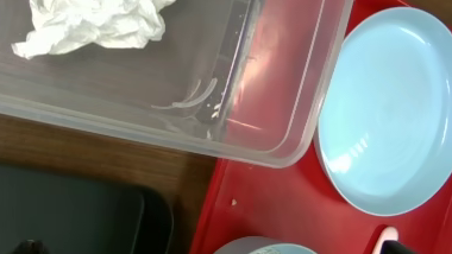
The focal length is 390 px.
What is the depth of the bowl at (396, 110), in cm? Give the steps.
Actual size ≈ 18.5 cm
Opposite edges: (366, 211), (428, 14)
Size in pixels = sqrt((428 - 366)^2 + (211 - 14)^2) = 207 px
Depth = focal length * actual size / size in pixels = 390 * 18.5 / 207 = 34.9 cm
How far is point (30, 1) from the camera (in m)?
0.222
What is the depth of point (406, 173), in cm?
37.7
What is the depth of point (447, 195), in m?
0.407
